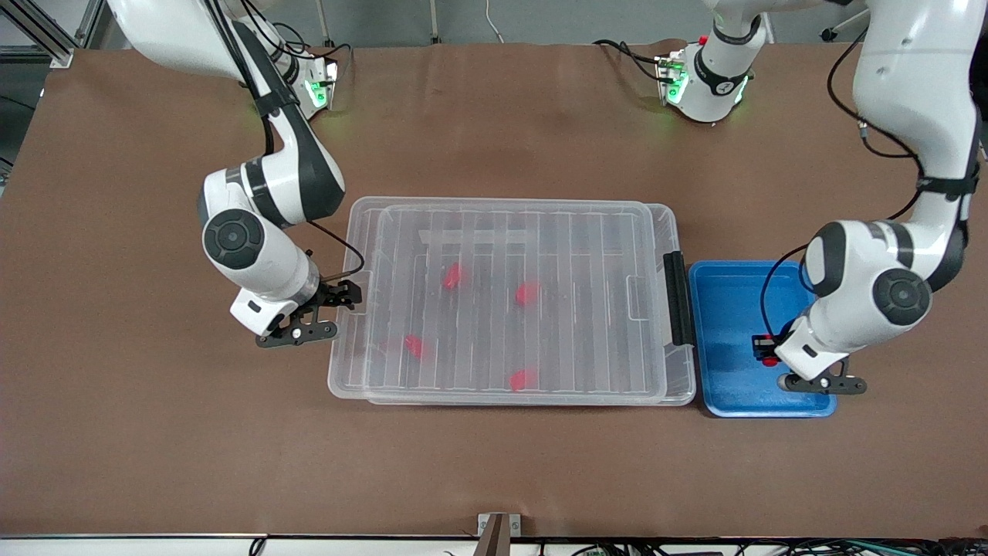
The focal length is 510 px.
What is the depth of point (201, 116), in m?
1.32
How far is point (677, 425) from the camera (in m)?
1.03
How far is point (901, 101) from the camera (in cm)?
60.7
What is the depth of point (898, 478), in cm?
98.4
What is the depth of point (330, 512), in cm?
98.3
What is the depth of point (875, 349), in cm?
107.8
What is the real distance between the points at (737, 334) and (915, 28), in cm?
65.2
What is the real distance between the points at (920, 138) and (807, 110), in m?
0.75
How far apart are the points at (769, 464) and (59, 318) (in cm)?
152.9
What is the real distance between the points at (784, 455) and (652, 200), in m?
0.61
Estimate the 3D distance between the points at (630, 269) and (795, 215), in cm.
53.0
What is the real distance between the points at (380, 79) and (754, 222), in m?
1.01
